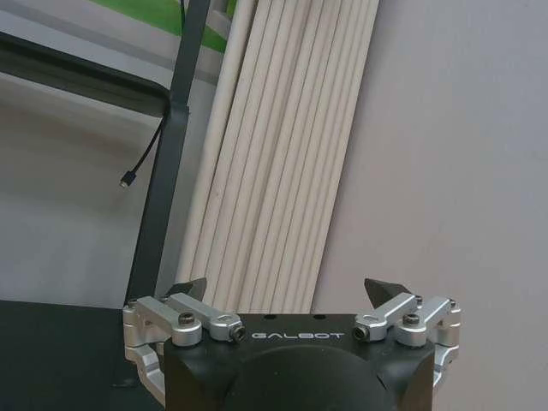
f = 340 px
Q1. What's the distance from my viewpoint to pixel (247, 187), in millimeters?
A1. about 774 mm

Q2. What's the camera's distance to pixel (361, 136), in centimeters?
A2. about 86.2 cm

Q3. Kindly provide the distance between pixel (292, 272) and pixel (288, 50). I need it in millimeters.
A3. about 534 mm

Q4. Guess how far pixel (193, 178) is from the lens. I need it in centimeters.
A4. about 87.0 cm

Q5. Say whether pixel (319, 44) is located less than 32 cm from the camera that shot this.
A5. no

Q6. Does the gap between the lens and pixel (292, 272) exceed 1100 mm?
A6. no

